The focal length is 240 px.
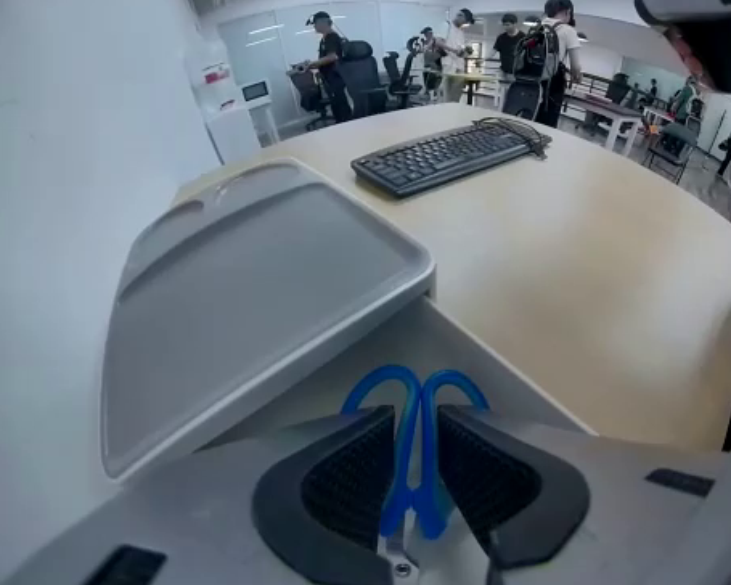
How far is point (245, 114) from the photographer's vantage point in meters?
1.344

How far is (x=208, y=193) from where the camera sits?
22.9 cm

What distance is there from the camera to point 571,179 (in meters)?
0.294

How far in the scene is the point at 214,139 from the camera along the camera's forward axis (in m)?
1.336

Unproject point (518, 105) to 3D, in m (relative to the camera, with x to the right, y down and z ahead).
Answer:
(1.054, -1.390, 1.273)

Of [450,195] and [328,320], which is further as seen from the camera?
[450,195]

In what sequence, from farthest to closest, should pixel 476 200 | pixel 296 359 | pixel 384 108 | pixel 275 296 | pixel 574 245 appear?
pixel 384 108 → pixel 476 200 → pixel 574 245 → pixel 275 296 → pixel 296 359

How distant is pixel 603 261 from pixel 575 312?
0.310 ft

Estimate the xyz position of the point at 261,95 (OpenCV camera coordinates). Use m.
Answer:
(-1.231, -2.115, 2.191)

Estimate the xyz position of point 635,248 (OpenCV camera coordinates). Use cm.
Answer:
(32.6, -5.4, 18.4)

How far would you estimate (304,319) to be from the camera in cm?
10.9

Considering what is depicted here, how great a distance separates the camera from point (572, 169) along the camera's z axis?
31.5cm

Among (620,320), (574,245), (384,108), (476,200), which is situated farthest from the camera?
(384,108)

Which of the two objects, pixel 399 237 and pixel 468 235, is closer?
pixel 399 237

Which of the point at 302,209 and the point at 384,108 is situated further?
the point at 384,108

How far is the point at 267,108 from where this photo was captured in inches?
89.02

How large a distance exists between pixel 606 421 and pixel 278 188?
1.023 ft

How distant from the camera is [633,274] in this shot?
0.165 m

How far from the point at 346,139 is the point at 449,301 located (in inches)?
20.96

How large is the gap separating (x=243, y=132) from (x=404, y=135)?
4.789ft

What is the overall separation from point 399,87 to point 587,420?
2.908m

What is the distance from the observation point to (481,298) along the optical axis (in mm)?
192

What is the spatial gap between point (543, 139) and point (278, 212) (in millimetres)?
557
